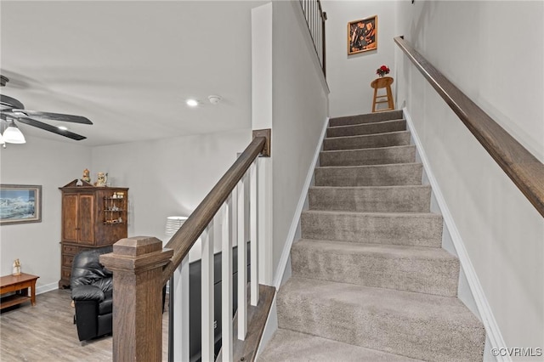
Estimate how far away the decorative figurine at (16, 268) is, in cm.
466.4
